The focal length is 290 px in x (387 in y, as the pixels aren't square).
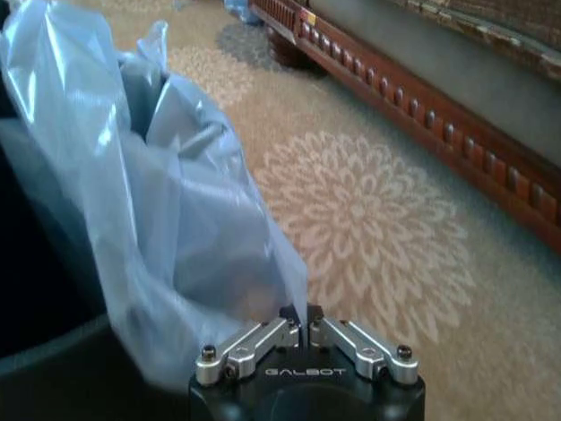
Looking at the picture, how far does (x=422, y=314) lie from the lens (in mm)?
459

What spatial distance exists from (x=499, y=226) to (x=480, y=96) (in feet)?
0.74

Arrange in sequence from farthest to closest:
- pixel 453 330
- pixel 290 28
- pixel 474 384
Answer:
pixel 290 28, pixel 453 330, pixel 474 384

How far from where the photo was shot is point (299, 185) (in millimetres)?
611

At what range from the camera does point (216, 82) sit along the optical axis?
2.659 feet

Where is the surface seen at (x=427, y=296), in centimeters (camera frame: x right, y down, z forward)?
(24.4, 10.7, 48.2)

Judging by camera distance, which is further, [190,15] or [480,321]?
[190,15]

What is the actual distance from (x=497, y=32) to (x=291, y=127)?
43.4 centimetres

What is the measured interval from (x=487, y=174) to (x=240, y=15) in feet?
3.11

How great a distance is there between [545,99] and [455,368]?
32.9 centimetres

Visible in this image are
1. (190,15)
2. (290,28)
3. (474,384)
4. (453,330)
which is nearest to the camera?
(474,384)

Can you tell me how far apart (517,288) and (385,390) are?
21.63 inches

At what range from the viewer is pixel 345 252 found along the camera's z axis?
0.52 m

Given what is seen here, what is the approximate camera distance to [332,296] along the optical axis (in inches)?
18.18

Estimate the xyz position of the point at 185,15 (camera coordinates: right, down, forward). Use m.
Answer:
(-0.349, -0.533, 1.069)

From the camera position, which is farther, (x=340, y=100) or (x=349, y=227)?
(x=340, y=100)

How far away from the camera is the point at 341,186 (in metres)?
0.62

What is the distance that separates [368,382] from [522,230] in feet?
2.20

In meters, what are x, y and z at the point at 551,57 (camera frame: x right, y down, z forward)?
(0.330, -0.140, 0.357)

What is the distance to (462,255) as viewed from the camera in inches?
21.40

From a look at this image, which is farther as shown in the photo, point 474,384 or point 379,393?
point 474,384

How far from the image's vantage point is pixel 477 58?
0.49 meters

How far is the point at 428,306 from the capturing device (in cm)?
47.0
